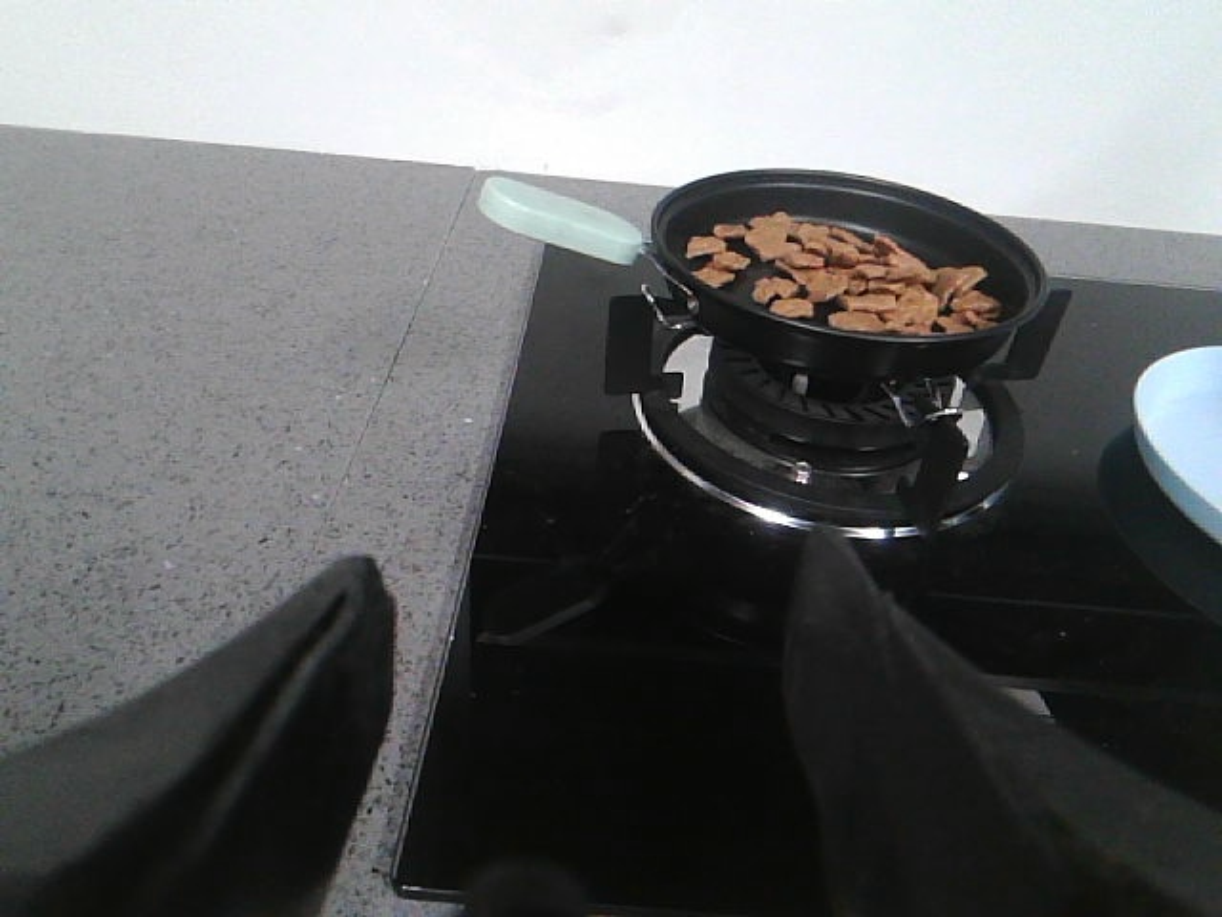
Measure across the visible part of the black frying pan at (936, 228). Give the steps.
True size ≈ 21.4 cm
Edges: (491, 218), (1037, 309)
Apparent size = sqrt((1037 - 491)^2 + (309 - 218)^2) = 554 px
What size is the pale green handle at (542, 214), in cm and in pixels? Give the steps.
True size ≈ 6.3 cm
Edges: (480, 194), (641, 248)
Apparent size = sqrt((641 - 480)^2 + (248 - 194)^2) = 170 px
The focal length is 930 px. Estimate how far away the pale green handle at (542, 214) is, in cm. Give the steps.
Distance from the camera = focal length * true size / apparent size = 930 * 6.3 / 170 = 34.5 cm
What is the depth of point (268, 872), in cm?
8.2
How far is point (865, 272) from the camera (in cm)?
40.3
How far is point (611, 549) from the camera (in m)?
0.362
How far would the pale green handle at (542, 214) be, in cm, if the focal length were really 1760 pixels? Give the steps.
Distance from the camera = focal length * true size / apparent size = 1760 * 6.3 / 170 = 65.2 cm
